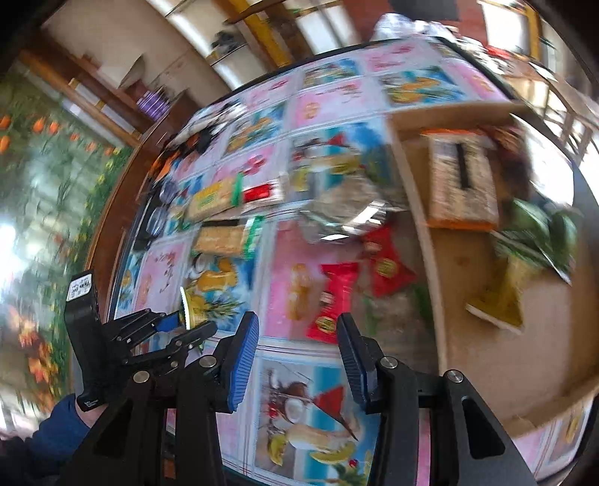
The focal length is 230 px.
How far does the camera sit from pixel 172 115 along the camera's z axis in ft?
3.85

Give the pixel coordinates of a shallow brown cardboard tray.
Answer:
[427, 231]

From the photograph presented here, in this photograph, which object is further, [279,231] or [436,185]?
[279,231]

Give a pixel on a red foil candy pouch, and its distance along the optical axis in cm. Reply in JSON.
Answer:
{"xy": [333, 303], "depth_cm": 18.0}

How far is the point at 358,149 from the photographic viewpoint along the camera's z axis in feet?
0.81

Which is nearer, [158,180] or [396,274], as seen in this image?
[396,274]

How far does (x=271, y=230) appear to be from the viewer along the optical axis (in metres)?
0.26

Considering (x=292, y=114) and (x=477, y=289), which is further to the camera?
(x=292, y=114)

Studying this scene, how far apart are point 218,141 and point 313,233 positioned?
1.199 feet

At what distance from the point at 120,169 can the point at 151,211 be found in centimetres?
102.0

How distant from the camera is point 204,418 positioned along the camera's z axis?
0.05 m

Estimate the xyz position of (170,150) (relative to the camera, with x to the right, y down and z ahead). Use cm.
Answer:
(-31.7, -27.3, 47.5)

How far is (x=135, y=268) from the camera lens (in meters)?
0.40

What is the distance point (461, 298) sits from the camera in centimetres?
14.4

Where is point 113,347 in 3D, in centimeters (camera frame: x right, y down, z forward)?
(-19.0, 9.4, 17.0)

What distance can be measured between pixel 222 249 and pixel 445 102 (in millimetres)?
363

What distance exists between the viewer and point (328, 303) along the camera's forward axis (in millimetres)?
181

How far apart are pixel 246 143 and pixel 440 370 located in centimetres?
41.5

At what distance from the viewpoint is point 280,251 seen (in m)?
0.24
